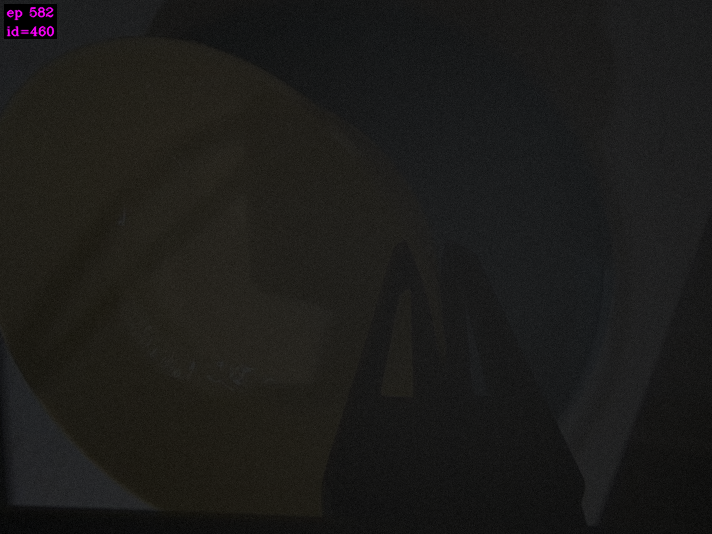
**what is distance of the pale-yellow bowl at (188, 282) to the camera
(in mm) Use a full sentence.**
In camera coordinates, the pale-yellow bowl at (188, 282) has a depth of 177 mm.

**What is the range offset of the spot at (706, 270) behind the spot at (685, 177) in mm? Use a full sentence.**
The front-to-back separation from the spot at (685, 177) back to the spot at (706, 270) is 230 mm.

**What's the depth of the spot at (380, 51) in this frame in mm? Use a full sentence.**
The distance between the lens and the spot at (380, 51) is 173 mm.

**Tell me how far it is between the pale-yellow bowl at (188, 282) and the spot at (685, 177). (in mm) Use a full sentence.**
Measured point to point, the pale-yellow bowl at (188, 282) and the spot at (685, 177) are 196 mm apart.

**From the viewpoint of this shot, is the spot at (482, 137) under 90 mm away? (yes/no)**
No

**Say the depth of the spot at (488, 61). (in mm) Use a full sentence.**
In this image, the depth of the spot at (488, 61) is roughly 165 mm.

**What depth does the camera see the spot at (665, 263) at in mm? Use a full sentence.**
The distance from the camera to the spot at (665, 263) comes out to 193 mm.

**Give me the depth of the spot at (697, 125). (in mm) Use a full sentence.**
The camera is separated from the spot at (697, 125) by 180 mm.

